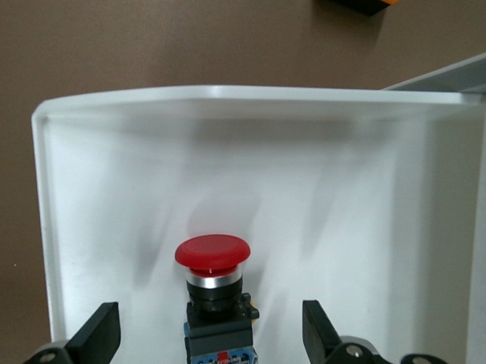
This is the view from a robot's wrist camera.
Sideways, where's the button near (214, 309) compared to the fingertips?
0.2 centimeters to the right
